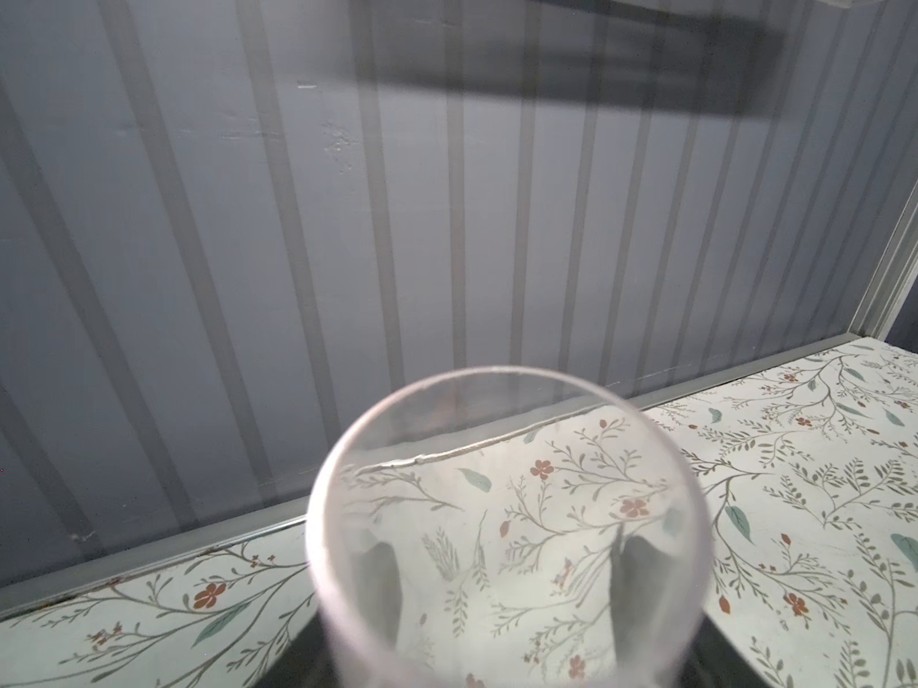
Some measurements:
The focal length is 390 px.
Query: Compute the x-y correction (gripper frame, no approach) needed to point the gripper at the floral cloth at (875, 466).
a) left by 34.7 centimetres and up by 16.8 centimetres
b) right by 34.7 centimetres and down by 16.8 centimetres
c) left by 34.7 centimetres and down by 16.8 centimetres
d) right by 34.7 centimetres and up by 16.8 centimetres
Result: b)
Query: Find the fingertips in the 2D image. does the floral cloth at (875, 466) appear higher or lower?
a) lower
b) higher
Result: b)
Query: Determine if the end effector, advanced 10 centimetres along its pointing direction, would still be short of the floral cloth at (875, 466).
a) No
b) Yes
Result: b)
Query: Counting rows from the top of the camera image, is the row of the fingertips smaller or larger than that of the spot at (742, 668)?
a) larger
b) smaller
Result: b)
